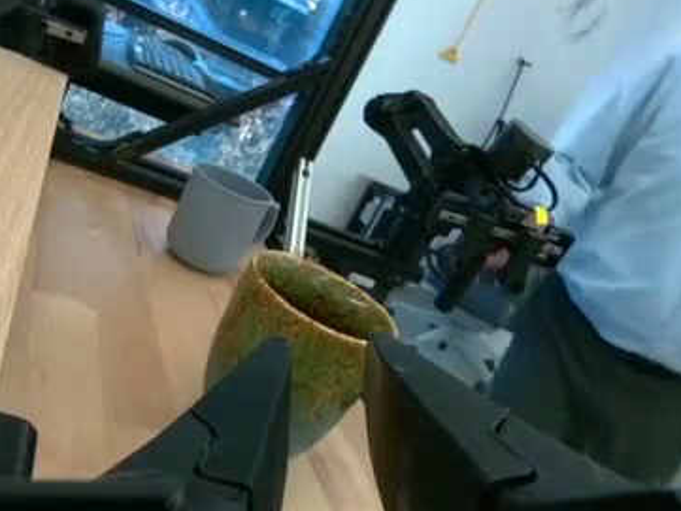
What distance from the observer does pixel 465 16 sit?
10.370 ft

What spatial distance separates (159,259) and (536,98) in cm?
308.1

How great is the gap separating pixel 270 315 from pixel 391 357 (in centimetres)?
25.5

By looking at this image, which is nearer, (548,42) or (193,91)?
(193,91)

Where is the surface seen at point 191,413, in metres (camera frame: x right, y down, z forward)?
(-0.018, 0.019, 0.071)

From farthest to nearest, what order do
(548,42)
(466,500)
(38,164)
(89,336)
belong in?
(548,42) > (89,336) > (38,164) > (466,500)

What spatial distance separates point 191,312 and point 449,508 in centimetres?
49.6

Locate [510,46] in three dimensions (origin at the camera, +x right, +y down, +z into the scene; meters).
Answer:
(0.862, -1.080, 3.246)

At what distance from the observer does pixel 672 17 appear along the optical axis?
10.658ft

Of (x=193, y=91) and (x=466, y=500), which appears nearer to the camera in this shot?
(x=466, y=500)

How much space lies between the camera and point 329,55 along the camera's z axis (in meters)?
0.797

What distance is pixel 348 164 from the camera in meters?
3.778

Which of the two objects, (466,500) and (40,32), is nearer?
(466,500)

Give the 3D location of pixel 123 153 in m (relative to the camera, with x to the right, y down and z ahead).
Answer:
(-0.291, -0.136, 0.789)

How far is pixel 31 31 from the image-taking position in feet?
1.502

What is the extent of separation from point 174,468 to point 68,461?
0.303 metres

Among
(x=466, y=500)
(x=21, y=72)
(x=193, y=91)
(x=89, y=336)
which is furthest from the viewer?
(x=193, y=91)

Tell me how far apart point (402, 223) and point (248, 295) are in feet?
2.192

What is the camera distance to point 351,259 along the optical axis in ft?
3.088

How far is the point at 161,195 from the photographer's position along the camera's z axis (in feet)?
2.638

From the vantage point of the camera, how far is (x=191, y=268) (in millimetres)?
630

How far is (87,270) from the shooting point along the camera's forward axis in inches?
20.26

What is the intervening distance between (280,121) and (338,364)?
1.949 ft
